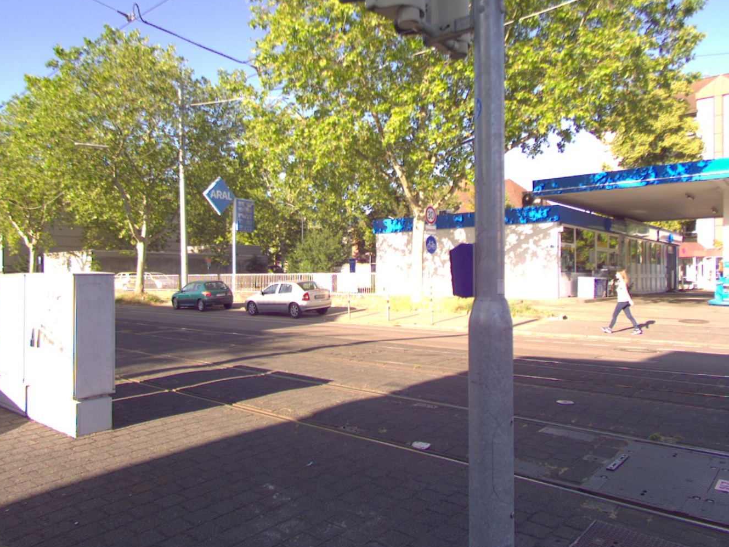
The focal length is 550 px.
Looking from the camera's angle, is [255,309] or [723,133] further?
[723,133]

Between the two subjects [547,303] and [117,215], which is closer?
[547,303]

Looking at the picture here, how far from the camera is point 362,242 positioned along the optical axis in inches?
2766

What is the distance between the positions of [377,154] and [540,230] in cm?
760

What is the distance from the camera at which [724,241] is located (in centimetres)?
5039

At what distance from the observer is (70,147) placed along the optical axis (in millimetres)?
27590

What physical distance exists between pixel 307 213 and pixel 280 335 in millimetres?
45799

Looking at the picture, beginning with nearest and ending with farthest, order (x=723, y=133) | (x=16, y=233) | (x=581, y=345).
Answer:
(x=581, y=345), (x=16, y=233), (x=723, y=133)

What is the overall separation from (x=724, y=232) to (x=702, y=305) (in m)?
34.7

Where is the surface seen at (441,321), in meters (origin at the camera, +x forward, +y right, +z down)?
(18.35, 2.57, 1.56)

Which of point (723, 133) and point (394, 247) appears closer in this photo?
point (394, 247)

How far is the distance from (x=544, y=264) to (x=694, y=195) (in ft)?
23.8

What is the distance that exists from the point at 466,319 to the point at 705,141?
1759 inches

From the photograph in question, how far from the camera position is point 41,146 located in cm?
2654

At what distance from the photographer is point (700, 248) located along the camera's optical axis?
49320 mm

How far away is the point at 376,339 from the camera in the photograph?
40.1ft

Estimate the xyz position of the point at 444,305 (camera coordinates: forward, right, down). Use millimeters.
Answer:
(20555, 2949, 1161)

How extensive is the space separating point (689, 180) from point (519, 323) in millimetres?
8657

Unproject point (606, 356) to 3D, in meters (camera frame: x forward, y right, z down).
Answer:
(9.67, 4.18, 1.39)

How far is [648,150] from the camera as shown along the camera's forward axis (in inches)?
1961

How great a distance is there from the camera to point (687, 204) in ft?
88.9

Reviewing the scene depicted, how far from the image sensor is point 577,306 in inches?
823

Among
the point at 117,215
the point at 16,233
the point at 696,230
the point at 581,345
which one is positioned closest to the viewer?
the point at 581,345
